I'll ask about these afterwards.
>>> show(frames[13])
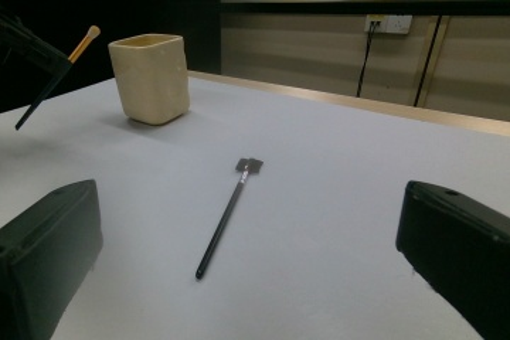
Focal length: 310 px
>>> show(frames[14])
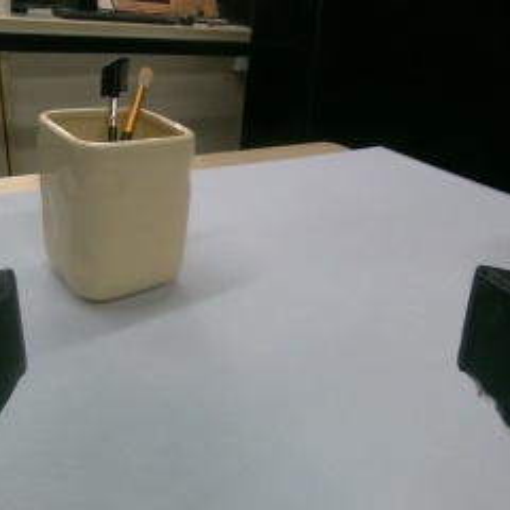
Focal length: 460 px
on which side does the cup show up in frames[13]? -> left
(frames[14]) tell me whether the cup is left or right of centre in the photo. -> left
